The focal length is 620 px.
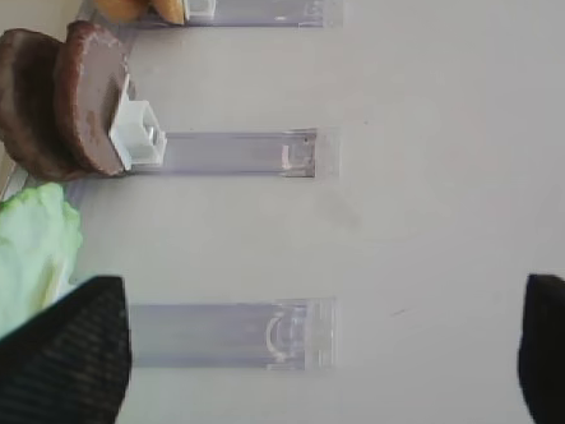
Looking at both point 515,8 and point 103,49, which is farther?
point 515,8

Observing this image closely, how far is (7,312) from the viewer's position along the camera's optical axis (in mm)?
270

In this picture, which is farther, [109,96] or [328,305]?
[109,96]

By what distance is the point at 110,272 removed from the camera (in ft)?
1.222

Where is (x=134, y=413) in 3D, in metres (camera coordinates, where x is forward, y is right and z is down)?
(0.325, -0.074, 0.101)

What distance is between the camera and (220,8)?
19.81 inches

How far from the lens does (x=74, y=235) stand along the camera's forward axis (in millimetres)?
347

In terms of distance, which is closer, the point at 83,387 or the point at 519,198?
the point at 83,387

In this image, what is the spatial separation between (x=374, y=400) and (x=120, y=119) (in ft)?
0.715

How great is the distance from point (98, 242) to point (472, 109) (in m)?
0.260

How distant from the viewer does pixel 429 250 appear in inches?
14.22

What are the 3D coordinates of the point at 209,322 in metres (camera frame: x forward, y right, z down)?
(0.349, -0.040, 0.060)

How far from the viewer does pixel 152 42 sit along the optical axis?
485mm

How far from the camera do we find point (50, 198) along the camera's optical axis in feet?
1.030

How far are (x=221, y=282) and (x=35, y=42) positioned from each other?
0.174 metres

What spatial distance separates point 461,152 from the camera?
0.400m

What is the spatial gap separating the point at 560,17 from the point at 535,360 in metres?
0.432

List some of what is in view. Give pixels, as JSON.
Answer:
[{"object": "clear plastic holder", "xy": [235, 333]}]
